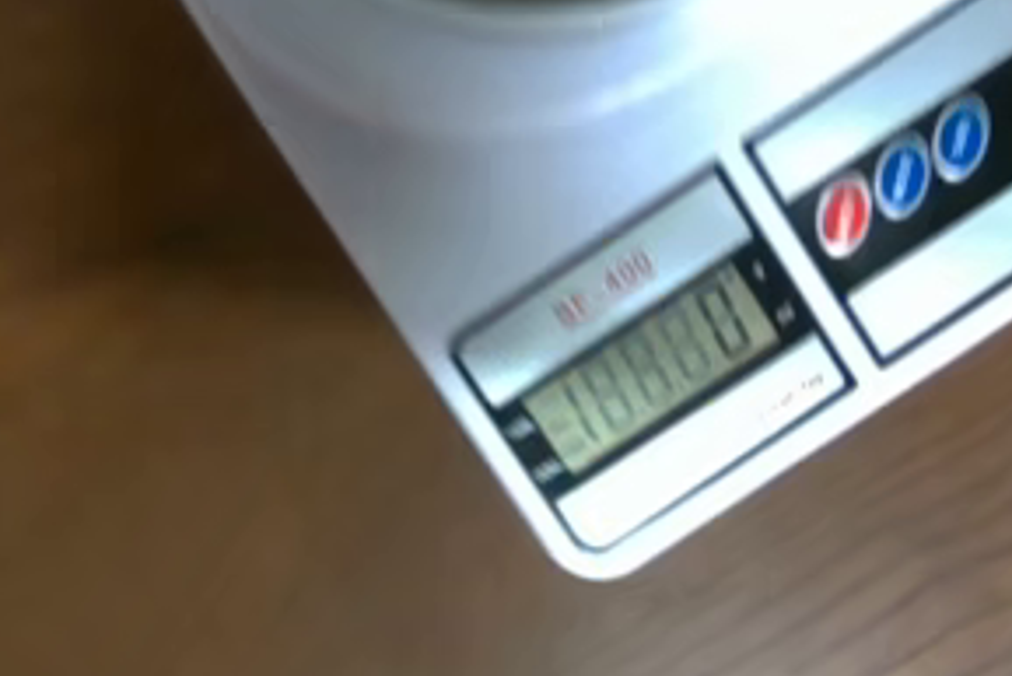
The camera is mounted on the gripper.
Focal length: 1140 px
1. The scale at (705, 187) stays where it is. Does the display need to move up or down in the image to get there?
Up
2. Is the display less than 5 cm wide? True or false?
True
3. If we moved the display instead of the camera, which way sideways would it need to go to be horizontally centred in the photo?
Left
